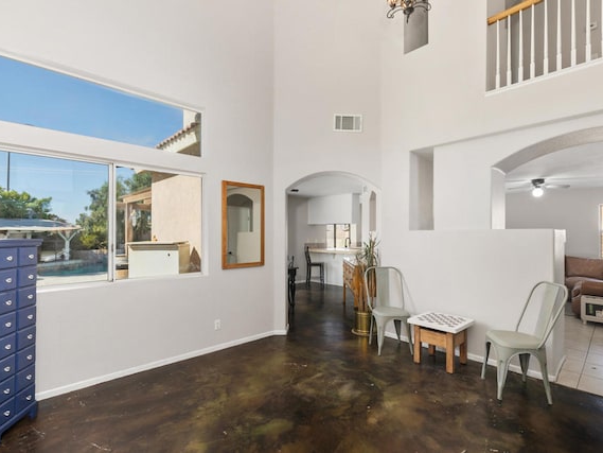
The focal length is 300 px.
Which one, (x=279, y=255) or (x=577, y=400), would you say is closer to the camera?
(x=577, y=400)

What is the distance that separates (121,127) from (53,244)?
1.34 metres

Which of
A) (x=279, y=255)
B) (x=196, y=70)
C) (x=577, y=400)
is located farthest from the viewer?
(x=279, y=255)

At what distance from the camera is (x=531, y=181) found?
6.11 meters

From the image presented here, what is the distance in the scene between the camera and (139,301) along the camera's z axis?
11.0 feet

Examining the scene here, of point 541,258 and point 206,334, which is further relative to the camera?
point 206,334

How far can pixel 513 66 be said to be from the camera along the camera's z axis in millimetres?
3705

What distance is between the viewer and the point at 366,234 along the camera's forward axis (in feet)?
21.9

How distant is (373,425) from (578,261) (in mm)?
6594

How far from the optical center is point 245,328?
4.16 meters

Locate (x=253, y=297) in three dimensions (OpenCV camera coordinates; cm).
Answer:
(-66, 99, 428)

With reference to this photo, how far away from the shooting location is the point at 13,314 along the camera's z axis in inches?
93.1

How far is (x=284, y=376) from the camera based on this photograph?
10.3 feet

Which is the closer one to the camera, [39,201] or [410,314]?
[39,201]

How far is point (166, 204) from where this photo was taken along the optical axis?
12.1ft

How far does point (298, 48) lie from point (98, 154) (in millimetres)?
3035

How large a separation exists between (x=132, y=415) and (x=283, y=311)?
2.24m

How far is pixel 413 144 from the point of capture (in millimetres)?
4135

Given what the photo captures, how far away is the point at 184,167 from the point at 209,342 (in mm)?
2157

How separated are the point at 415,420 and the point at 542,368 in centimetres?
127

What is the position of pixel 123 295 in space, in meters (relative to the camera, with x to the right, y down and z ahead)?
(-1.84, 0.72, 3.26)

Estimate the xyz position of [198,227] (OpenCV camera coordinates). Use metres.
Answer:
(-1.28, 0.01, 3.87)

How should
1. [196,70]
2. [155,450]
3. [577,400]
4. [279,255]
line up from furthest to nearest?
[279,255] → [196,70] → [577,400] → [155,450]
